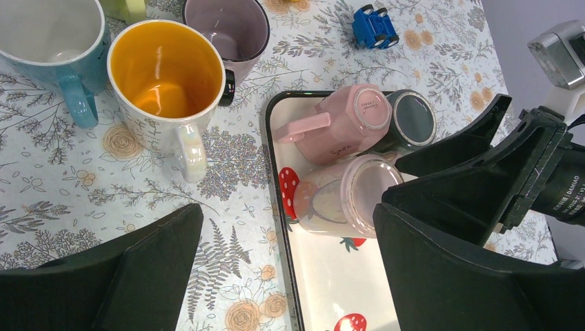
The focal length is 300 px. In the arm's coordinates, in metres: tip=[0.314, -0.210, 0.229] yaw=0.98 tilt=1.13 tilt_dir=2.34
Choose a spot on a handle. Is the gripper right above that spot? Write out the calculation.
Handle: at (291, 131)
Where the gripper would land: (215, 221)
Offset right in the picture ≈ 0.069 m
Offset up in the picture ≈ 0.099 m
Picture right, in the arm's axes = (cos(yaw), sin(yaw)) = (cos(0.98), sin(0.98)) = (0.557, 0.830)
Picture up, in the arm's axes = (-sin(yaw), cos(yaw)) = (-0.830, 0.557)
Move = offset right * picture right + offset up * picture up = 0.069 * (0.557, 0.830) + 0.099 * (-0.830, 0.557) = (-0.044, 0.112) m
Target = tip + move = (0.314, -0.210) + (-0.044, 0.112) = (0.270, -0.098) m
Length of the move = sqrt((-0.044)^2 + 0.112^2) = 0.120 m
Lined up (within 0.02 m)? 0.120 >= 0.02, so no
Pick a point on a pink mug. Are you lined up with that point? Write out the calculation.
Pink mug: at (338, 132)
Where the gripper would land: (215, 221)
Offset right in the picture ≈ 0.110 m
Offset up in the picture ≈ 0.093 m
Picture right, in the arm's axes = (cos(yaw), sin(yaw)) = (cos(0.98), sin(0.98)) = (0.557, 0.830)
Picture up, in the arm's axes = (-sin(yaw), cos(yaw)) = (-0.830, 0.557)
Move = offset right * picture right + offset up * picture up = 0.110 * (0.557, 0.830) + 0.093 * (-0.830, 0.557) = (-0.016, 0.143) m
Target = tip + move = (0.314, -0.210) + (-0.016, 0.143) = (0.298, -0.067) m
Length of the move = sqrt((-0.016)^2 + 0.143^2) = 0.144 m
Lined up (within 0.02 m)? 0.144 >= 0.02, so no
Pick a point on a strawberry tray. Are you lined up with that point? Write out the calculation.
Strawberry tray: at (336, 281)
Where the gripper would land: (215, 221)
Offset right in the picture ≈ 0.160 m
Offset up in the picture ≈ -0.075 m
Picture right, in the arm's axes = (cos(yaw), sin(yaw)) = (cos(0.98), sin(0.98)) = (0.557, 0.830)
Picture up, in the arm's axes = (-sin(yaw), cos(yaw)) = (-0.830, 0.557)
Move = offset right * picture right + offset up * picture up = 0.160 * (0.557, 0.830) + (-0.075) * (-0.830, 0.557) = (0.151, 0.091) m
Target = tip + move = (0.314, -0.210) + (0.151, 0.091) = (0.465, -0.119) m
Length of the move = sqrt(0.151^2 + 0.091^2) = 0.176 m
Lined up (within 0.02 m)? 0.176 >= 0.02, so no
